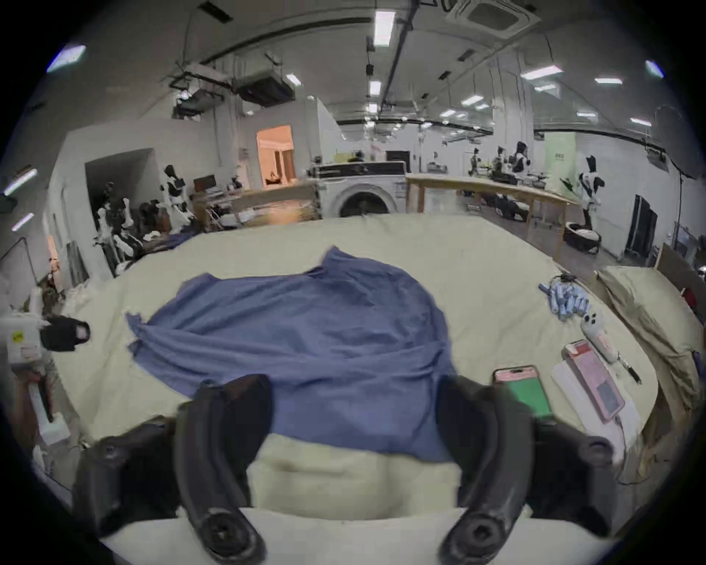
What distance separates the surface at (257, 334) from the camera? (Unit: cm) About 32.3cm.
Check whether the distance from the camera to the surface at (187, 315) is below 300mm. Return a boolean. false
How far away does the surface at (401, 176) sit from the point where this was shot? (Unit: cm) Its depth is about 123.6cm.
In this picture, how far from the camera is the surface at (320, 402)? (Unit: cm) The depth is 22.3cm.
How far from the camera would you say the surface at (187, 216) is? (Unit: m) 2.880m or so.
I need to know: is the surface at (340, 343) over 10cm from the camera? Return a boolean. true
